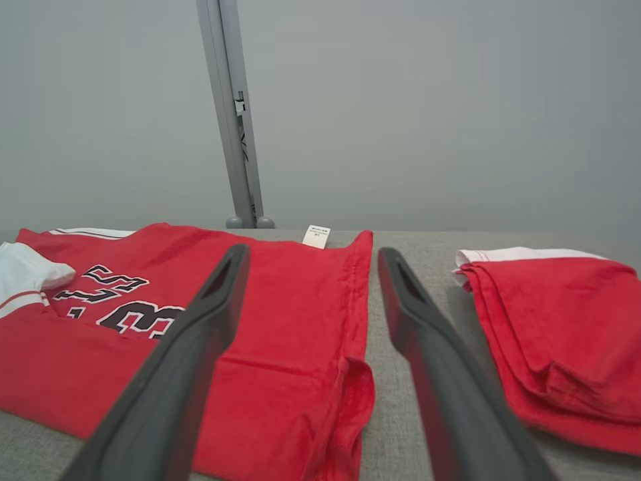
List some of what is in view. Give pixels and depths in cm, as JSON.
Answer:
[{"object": "jersey", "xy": [284, 293], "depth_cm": 28.9}]

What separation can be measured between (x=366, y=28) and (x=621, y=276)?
1.606 feet

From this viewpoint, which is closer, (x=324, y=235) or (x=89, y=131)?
(x=324, y=235)

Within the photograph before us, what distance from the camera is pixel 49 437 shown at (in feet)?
0.608

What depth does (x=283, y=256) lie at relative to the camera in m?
0.341

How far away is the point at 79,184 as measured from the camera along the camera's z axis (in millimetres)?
725

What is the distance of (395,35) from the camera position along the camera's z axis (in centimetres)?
52.5

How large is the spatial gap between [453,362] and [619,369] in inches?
6.89

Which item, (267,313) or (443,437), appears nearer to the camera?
(443,437)

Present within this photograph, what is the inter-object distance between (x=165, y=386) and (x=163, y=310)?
0.235 metres

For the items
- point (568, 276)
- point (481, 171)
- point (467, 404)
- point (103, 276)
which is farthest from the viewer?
point (481, 171)

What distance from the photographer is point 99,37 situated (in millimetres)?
567

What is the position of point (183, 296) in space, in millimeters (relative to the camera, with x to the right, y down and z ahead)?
(-120, 50, 286)

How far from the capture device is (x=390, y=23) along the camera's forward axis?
0.516 m

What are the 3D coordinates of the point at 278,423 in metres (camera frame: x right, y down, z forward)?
(-0.024, 0.104, 0.186)

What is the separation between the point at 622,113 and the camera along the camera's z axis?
0.541 meters

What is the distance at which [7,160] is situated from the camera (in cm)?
71.6

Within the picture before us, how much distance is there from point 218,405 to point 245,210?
1.842 ft
